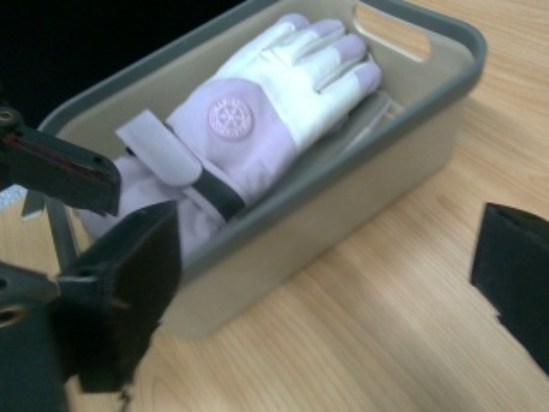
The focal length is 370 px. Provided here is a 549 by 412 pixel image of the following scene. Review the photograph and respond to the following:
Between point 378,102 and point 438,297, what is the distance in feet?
0.505

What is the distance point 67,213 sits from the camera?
230mm

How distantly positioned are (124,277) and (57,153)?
8.6cm

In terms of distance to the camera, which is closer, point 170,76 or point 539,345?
point 539,345

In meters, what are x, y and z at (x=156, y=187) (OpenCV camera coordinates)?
(-0.071, -0.011, 0.229)

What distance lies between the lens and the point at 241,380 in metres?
0.220

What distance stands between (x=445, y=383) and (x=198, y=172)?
0.180m

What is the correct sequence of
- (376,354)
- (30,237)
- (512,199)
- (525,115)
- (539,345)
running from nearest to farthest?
(539,345), (376,354), (512,199), (525,115), (30,237)

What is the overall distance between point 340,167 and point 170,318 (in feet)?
0.401

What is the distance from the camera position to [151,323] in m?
0.079

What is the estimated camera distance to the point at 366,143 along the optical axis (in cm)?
18.6

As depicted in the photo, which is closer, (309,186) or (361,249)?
(309,186)

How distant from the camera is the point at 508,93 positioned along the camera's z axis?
11.60 inches

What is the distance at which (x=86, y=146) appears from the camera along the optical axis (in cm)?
30.4

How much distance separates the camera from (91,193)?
0.453 feet

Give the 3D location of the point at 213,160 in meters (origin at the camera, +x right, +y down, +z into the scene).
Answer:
(-0.038, -0.028, 0.234)

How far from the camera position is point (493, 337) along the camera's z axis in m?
0.198

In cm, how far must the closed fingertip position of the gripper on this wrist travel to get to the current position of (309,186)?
7.3

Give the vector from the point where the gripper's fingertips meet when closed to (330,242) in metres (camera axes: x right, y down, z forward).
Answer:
(0.024, 0.016, 0.134)

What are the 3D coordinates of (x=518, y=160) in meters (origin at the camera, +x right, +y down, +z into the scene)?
(0.174, -0.032, 0.257)

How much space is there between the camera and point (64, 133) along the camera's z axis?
11.48 inches

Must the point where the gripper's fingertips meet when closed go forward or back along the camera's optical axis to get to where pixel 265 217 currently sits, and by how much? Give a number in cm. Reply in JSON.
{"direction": "forward", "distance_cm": 6.7}

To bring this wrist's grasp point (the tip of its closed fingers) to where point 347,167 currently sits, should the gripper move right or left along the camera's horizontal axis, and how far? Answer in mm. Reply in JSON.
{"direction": "right", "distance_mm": 24}

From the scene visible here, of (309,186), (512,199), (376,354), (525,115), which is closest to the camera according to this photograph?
(309,186)

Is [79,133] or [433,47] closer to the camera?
[433,47]

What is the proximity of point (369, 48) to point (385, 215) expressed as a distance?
0.464 ft
